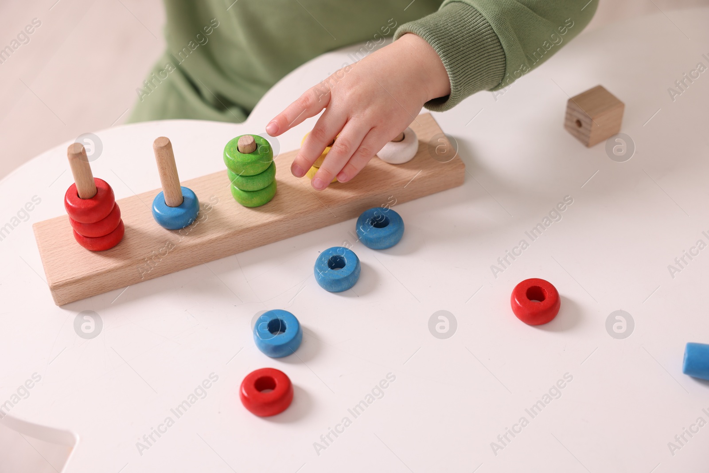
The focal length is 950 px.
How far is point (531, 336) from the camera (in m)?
0.544
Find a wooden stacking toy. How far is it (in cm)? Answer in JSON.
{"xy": [220, 216], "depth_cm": 59.1}
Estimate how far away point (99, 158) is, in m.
0.651
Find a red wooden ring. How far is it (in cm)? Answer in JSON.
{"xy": [269, 398], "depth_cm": 51.3}
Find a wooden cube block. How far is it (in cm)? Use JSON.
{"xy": [594, 115], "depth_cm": 62.7}
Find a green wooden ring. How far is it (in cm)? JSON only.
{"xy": [250, 159], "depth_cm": 57.0}
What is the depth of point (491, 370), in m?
0.530
